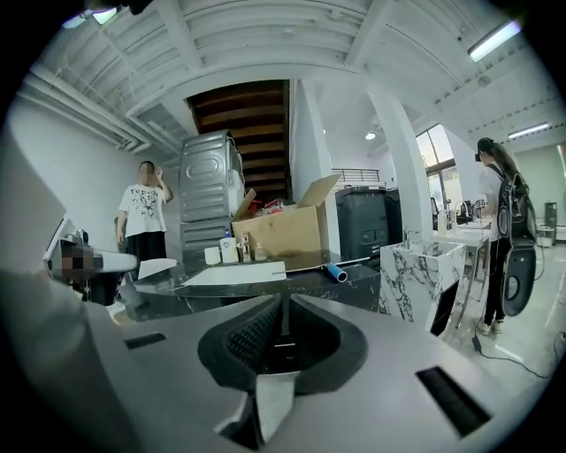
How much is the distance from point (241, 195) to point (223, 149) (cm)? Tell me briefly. Between point (241, 195) and point (223, 149), the distance is 48.0 centimetres.
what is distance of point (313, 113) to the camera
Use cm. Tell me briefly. The distance from the camera to point (313, 113) is 106.5 centimetres.
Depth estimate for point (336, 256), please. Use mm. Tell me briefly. In camera coordinates, point (336, 256) has a depth of 665 millimetres.
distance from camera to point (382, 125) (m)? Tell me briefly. From the viewpoint of this photo, point (382, 125) is 1.124 metres away.
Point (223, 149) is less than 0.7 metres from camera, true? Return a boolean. false
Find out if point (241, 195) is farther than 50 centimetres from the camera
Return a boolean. true
